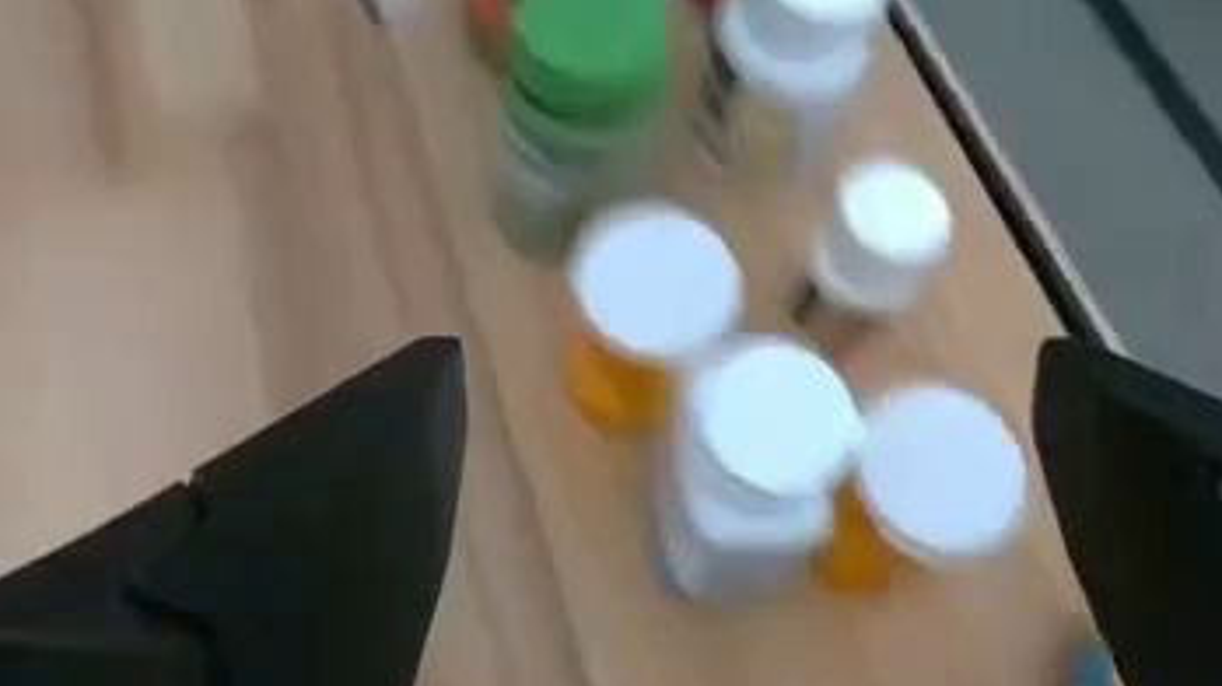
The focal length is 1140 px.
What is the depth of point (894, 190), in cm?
33.3
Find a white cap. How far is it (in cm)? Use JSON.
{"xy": [940, 456], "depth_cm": 29.1}
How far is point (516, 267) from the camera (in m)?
0.37
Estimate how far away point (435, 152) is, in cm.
39.4
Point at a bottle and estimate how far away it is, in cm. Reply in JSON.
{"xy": [761, 442], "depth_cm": 26.9}
